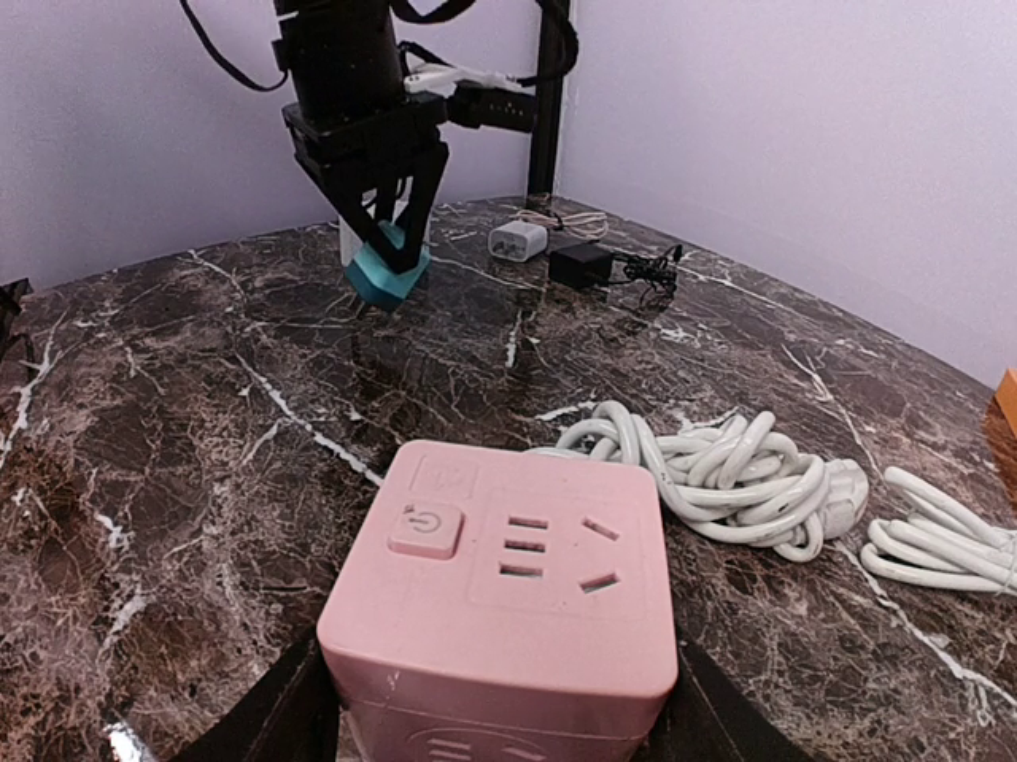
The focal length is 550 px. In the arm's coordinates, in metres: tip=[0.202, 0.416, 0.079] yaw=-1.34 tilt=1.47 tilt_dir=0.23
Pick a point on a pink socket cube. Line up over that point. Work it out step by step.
Pink socket cube: at (509, 596)
Going straight down, the gripper lands at: (495, 659)
Error right in the image ≈ 0.000 m
Error up in the image ≈ 0.002 m
Image right, in the arm's axes = (cos(yaw), sin(yaw)) = (cos(-1.34), sin(-1.34)) = (0.229, -0.973)
Image up, in the arm's axes = (-sin(yaw), cos(yaw)) = (0.973, 0.229)
Move = error right × image right + error up × image up = 0.000 × (0.229, -0.973) + 0.002 × (0.973, 0.229) = (0.002, 0.000) m
Target = tip + move = (0.202, 0.416) + (0.002, 0.000) = (0.204, 0.416) m
Length of the move = √(0.002² + 0.000²) = 0.002 m
Lined up to begin with (within 0.02 m)? 0.002 < 0.02, so yes
